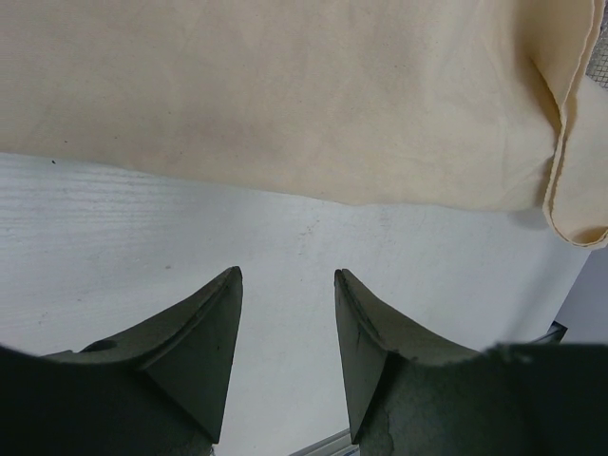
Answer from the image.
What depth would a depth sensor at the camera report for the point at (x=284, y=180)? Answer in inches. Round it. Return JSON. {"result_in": 9}
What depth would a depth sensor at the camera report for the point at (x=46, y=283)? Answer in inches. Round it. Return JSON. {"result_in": 8}
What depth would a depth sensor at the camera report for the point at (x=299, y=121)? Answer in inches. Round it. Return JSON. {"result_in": 8}
